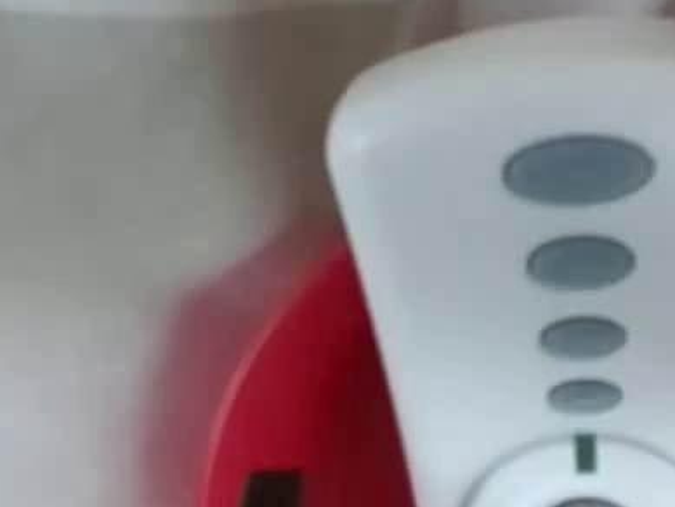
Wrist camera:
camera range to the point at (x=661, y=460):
163 mm
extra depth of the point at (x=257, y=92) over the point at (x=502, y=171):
53 mm
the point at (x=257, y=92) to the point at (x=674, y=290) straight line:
74 mm
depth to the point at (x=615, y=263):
146 mm
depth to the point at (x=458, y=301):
152 mm
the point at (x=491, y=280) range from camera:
150 mm
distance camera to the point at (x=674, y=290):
148 mm
